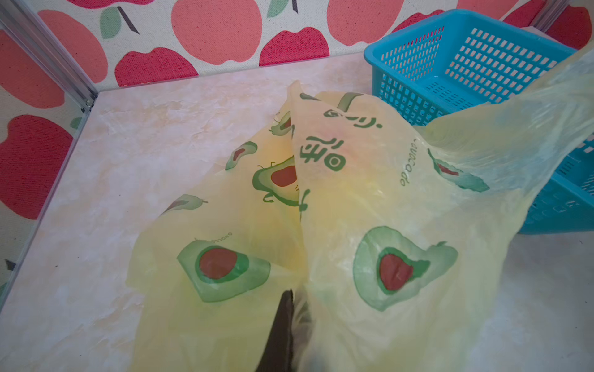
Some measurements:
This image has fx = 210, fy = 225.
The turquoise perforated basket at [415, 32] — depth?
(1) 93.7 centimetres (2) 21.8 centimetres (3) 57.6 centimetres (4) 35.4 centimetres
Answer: (4)
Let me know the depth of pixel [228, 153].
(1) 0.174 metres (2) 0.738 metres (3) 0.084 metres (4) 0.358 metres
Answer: (4)
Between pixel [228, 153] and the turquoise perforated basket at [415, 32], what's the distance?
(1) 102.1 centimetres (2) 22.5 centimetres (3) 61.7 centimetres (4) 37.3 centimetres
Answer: (4)
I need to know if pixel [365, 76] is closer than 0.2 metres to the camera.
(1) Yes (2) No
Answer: (2)
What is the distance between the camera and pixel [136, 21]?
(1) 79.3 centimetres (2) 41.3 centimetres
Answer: (2)
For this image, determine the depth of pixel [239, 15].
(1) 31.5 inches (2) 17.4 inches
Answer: (2)
